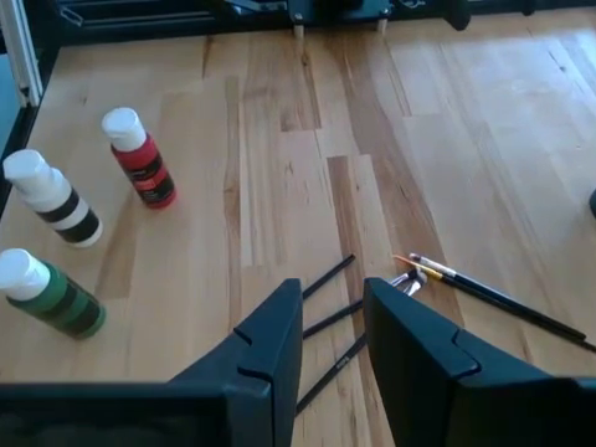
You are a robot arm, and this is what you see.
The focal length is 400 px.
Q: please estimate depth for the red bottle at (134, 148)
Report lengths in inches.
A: About 12.4 in.
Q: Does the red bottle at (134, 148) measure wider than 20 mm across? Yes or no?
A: Yes.
